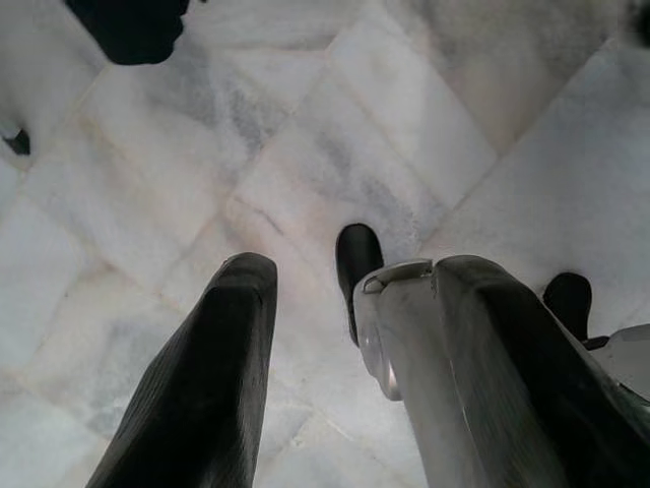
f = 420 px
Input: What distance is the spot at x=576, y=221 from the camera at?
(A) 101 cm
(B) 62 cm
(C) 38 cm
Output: (B) 62 cm
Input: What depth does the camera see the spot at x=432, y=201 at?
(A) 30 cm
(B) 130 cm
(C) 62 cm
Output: (C) 62 cm
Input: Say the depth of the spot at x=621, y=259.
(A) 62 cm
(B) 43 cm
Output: (A) 62 cm
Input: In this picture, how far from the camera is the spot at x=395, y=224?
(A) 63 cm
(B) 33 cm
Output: (A) 63 cm
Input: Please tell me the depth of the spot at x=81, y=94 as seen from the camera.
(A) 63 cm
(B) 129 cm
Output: (A) 63 cm
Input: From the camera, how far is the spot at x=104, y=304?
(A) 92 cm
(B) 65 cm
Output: (B) 65 cm
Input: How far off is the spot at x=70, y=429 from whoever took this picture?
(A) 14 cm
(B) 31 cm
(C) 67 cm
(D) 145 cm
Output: (C) 67 cm
